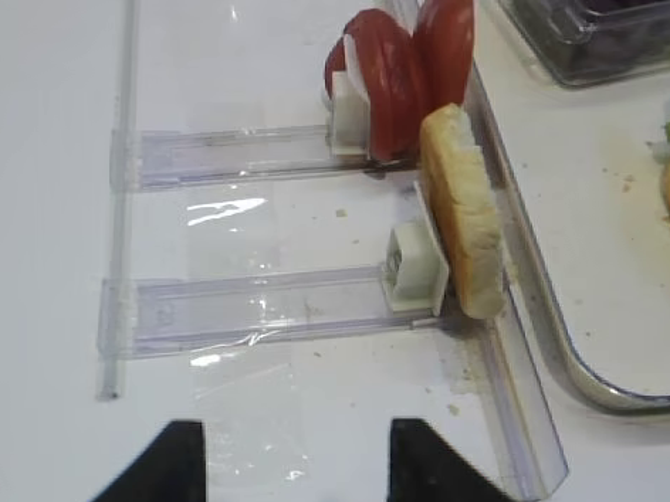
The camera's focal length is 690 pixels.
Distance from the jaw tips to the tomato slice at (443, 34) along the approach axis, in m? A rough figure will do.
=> Around 0.25m forward.
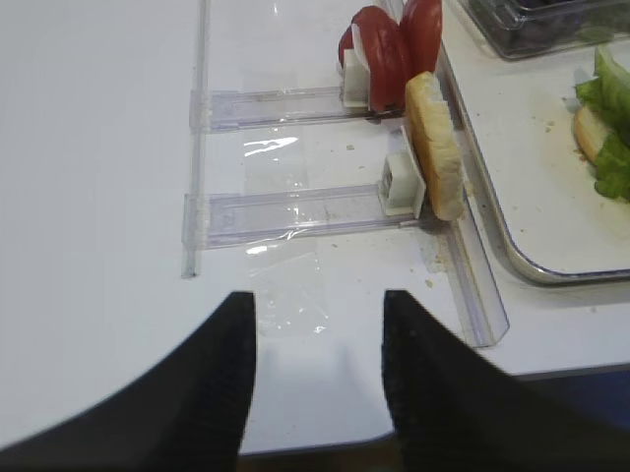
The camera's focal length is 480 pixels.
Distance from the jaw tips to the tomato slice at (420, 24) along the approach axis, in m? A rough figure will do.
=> Around 0.25m forward.
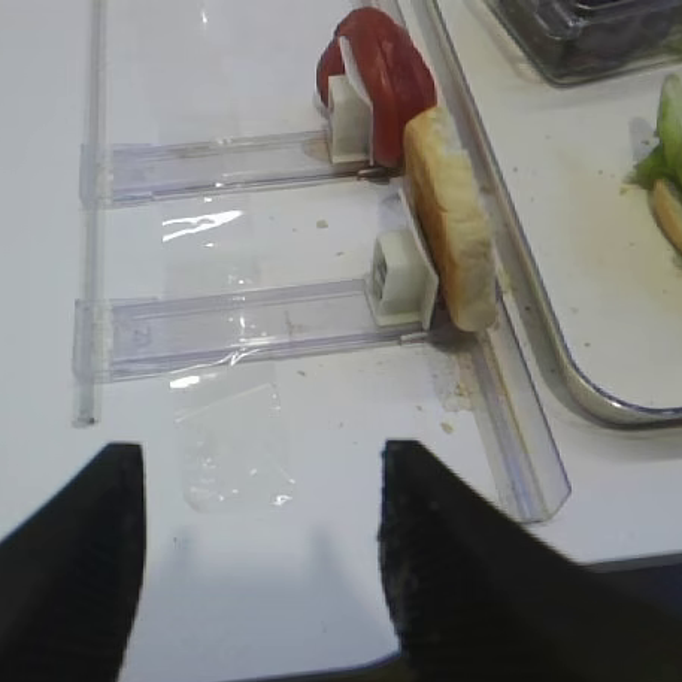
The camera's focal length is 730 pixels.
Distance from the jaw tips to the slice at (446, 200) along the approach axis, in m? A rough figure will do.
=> Around 0.15m forward.
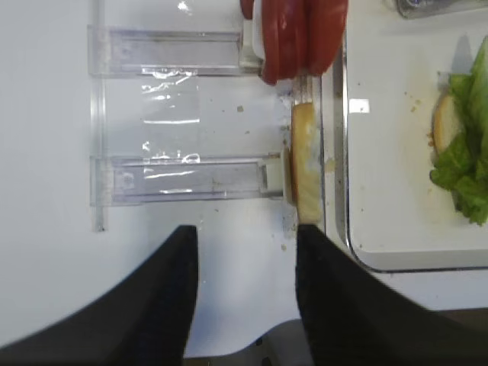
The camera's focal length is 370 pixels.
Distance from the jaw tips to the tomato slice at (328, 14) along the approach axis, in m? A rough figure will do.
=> Around 0.16m forward.
